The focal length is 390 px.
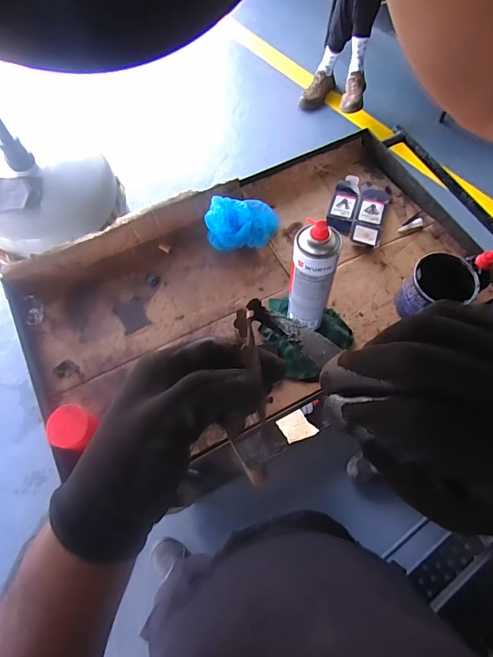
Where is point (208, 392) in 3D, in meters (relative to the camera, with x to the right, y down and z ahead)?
(-0.019, 0.032, 0.196)

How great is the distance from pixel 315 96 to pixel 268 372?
223.2 cm

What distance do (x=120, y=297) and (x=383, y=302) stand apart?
489 millimetres

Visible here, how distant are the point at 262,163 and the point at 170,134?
51.6 centimetres

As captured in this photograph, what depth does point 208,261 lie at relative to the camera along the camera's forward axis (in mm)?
774

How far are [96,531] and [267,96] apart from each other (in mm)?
2440

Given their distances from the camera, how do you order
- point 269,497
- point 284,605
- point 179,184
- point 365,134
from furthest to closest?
point 179,184 → point 269,497 → point 365,134 → point 284,605

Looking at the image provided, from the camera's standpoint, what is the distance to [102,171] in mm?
1039

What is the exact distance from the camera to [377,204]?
0.806 meters

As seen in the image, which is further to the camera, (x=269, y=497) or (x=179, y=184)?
(x=179, y=184)

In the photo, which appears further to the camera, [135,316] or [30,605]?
[135,316]

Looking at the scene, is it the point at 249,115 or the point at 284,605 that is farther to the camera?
the point at 249,115

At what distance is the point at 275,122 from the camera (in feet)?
7.054

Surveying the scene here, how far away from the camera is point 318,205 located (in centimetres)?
81.6

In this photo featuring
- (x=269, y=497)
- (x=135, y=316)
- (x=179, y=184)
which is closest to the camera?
(x=135, y=316)

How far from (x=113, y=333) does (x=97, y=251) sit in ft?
0.566

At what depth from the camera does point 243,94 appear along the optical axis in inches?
87.23

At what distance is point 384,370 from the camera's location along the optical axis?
0.531 ft

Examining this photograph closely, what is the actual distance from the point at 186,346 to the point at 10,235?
37.09 inches

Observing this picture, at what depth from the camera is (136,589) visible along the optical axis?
120.3 centimetres

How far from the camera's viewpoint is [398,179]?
0.837 metres

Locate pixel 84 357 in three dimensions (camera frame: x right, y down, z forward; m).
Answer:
(-0.287, 0.052, 0.697)

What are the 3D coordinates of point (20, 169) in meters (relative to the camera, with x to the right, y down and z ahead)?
(-0.554, -0.390, 0.968)
